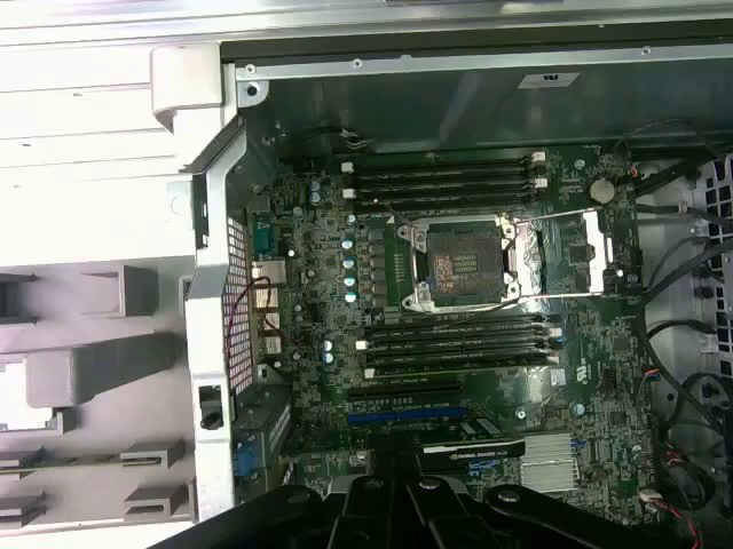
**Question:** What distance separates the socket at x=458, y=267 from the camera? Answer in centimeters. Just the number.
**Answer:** 36

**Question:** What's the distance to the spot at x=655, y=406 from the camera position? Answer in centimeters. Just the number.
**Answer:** 37

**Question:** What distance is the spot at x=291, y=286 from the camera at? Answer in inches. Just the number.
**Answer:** 14

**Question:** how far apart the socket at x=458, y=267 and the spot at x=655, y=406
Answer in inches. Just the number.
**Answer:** 8

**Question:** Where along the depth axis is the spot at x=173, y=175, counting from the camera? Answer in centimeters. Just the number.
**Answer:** 38

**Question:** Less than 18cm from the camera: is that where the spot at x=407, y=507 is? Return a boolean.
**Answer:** true

